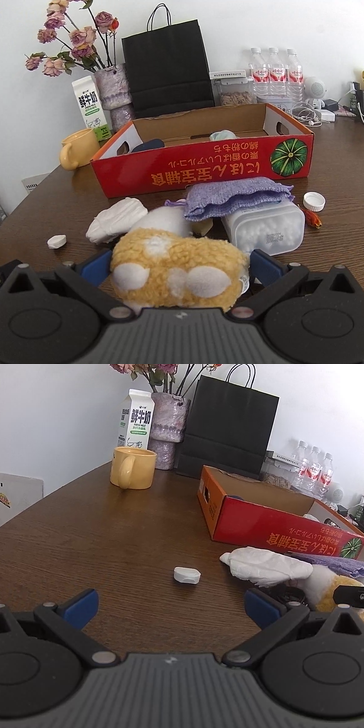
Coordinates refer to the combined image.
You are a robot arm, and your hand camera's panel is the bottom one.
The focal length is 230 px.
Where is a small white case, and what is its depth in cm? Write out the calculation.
Position in the image: (187, 574)
Endpoints: (173, 574), (200, 577)
Span in pixels = sqrt((200 - 173)^2 + (577 - 574)^2) = 27 px
Actual span ≈ 2.7 cm
Distance from the camera = focal length * actual span / span in pixels = 230 * 2.7 / 27 = 23.0 cm
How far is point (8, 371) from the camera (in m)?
0.632
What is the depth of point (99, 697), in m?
0.042
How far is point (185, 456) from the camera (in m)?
0.674
